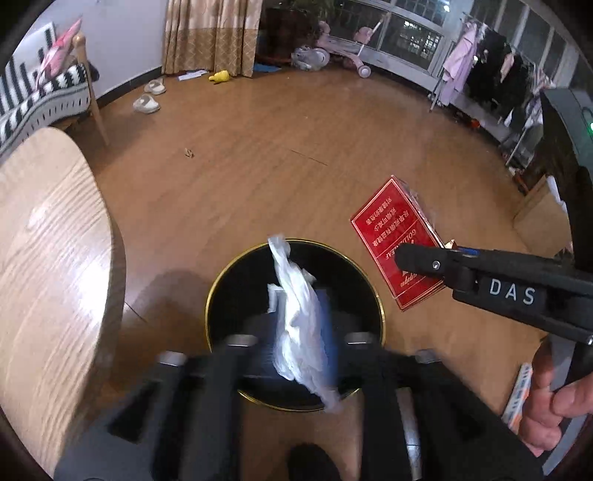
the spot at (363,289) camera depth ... 35.1 centimeters.
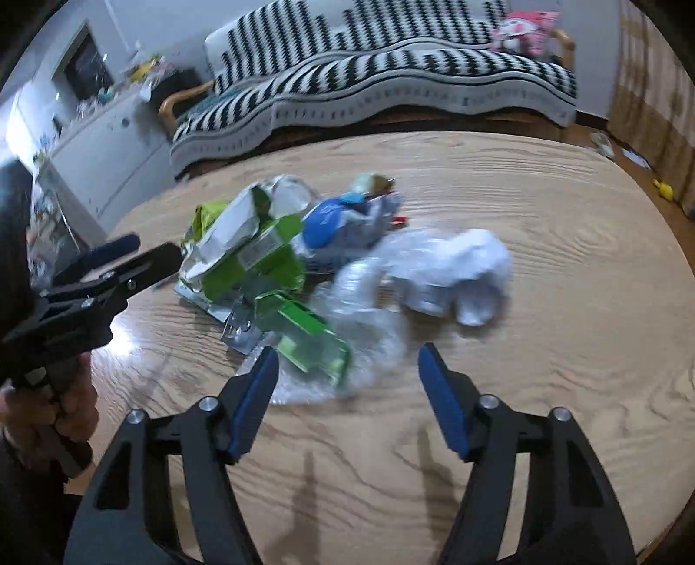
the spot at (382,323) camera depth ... 16.9 centimeters.
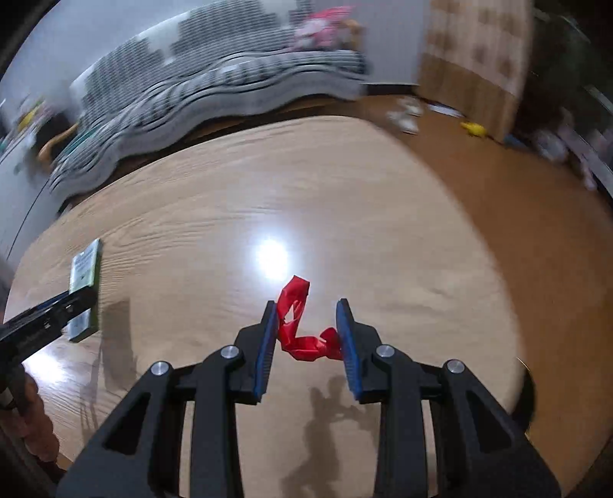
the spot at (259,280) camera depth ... 21.1 centimeters.
